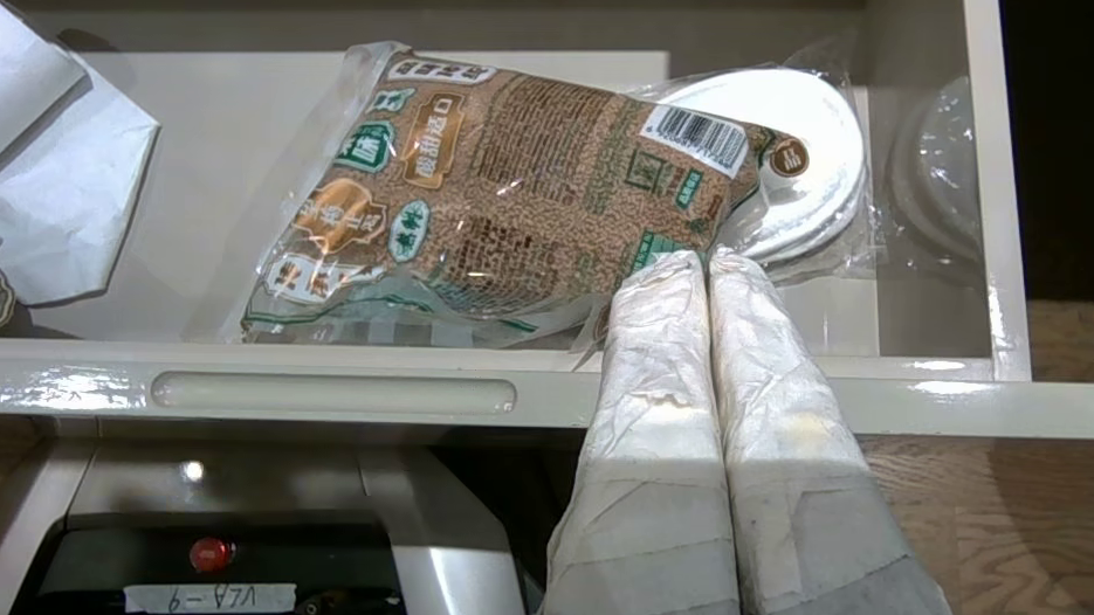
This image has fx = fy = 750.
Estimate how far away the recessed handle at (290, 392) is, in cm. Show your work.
Real size ≈ 9.8 cm
Opposite edges: (151, 390), (516, 397)
Size in the image = √((516 - 151)² + (397 - 390)²) = 365 px
Depth = focal length · real size / size in the image = 750 · 9.8 / 365 = 20.1 cm
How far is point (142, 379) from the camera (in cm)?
19.6
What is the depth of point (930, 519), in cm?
85.2
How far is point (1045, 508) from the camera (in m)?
0.848
